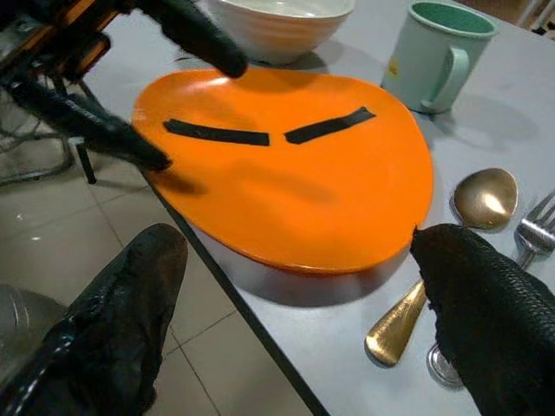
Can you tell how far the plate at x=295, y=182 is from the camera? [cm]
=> Close to 24.3 centimetres.
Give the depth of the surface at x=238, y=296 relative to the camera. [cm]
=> The surface at x=238, y=296 sits about 19.0 centimetres away.
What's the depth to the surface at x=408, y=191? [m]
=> I'd say 0.243 metres.
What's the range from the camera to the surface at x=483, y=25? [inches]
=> 12.3 inches or so.
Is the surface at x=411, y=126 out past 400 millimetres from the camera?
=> No.
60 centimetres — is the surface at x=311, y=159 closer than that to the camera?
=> Yes.
